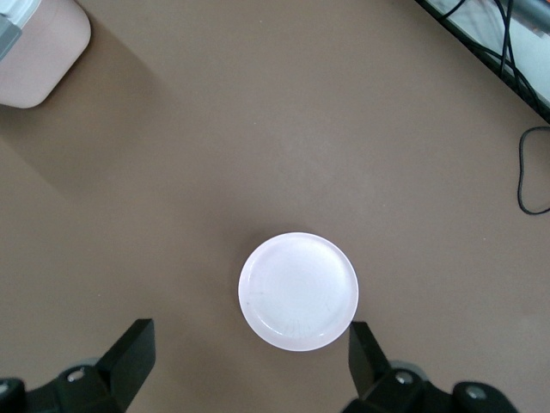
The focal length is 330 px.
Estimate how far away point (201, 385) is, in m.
0.544
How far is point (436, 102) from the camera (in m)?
0.503
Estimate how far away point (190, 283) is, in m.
0.542
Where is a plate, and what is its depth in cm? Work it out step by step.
Position in the image: (298, 288)
Endpoints: (238, 291), (357, 291)
Size in the image = 357 - 238 = 119 px
Real size: about 18.4 cm
Depth = focal length * real size / size in the image = 330 * 18.4 / 119 = 51.0 cm
